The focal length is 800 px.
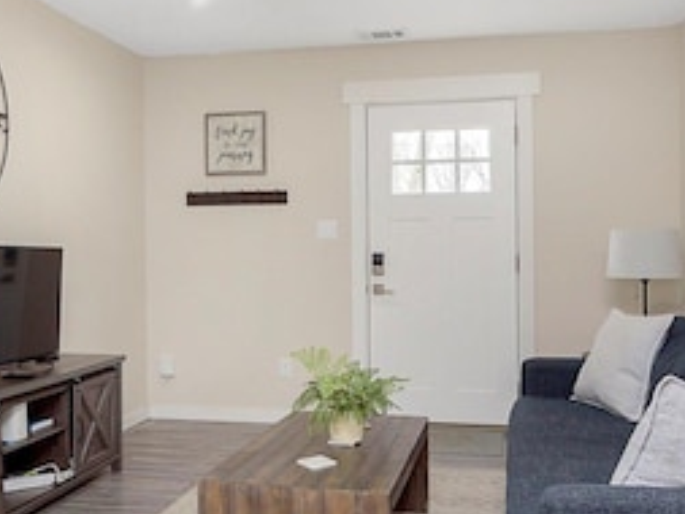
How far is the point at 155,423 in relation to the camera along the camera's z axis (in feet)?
17.2

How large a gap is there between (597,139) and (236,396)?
2.81m

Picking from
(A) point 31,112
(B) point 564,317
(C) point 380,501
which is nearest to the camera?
(C) point 380,501

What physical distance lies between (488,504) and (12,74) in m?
3.03

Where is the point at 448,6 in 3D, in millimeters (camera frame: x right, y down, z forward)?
(556, -1339, 4259)

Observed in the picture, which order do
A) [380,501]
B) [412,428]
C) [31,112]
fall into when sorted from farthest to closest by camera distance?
[31,112] > [412,428] > [380,501]

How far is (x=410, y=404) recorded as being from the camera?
16.8ft

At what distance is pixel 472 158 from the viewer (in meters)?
5.05

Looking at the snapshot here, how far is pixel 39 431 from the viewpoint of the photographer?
3458mm

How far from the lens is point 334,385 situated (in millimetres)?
2950

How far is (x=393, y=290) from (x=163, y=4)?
2.24m

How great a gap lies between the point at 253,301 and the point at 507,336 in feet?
5.39

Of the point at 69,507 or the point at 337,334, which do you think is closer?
the point at 69,507

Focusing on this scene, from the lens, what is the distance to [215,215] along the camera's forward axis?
5.31 m

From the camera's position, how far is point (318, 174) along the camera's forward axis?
5167 millimetres

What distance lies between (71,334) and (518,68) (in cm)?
309

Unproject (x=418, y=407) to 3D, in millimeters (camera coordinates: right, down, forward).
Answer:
(468, 944, 5120)

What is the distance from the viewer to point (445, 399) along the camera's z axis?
510 centimetres

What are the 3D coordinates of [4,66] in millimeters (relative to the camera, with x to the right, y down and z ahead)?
(-1642, -925, 3771)

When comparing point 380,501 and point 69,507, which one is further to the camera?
point 69,507

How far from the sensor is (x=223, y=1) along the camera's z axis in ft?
13.4

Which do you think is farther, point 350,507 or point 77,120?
point 77,120

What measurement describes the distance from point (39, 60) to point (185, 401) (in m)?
2.43
